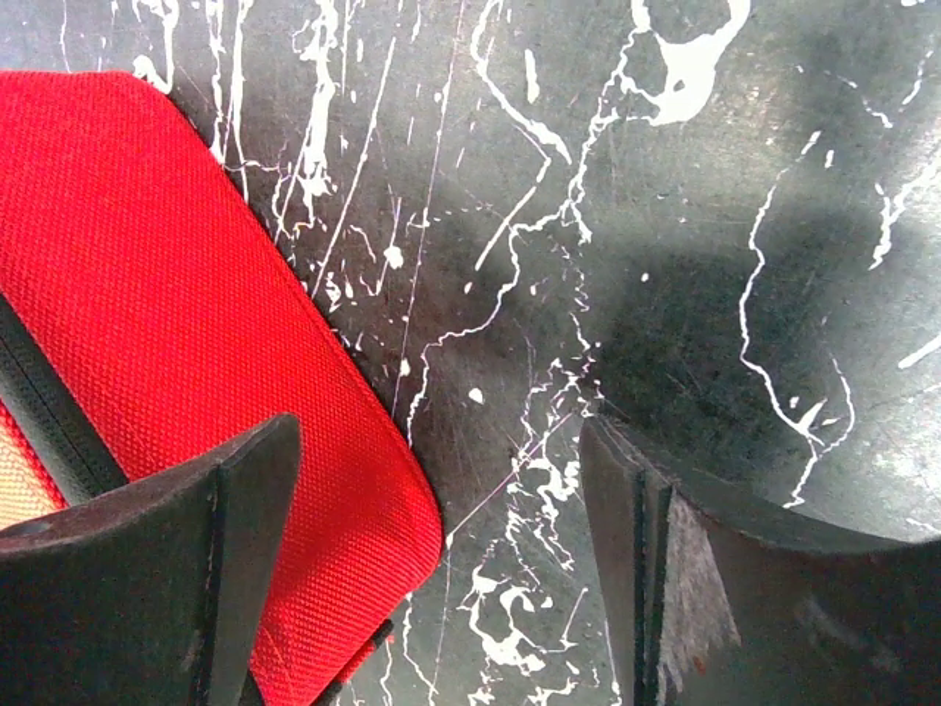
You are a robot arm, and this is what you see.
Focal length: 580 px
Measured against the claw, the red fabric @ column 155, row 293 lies left.
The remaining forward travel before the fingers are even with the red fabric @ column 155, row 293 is 3.3 cm.
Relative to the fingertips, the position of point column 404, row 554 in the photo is lower.
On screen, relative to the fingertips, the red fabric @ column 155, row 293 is higher.
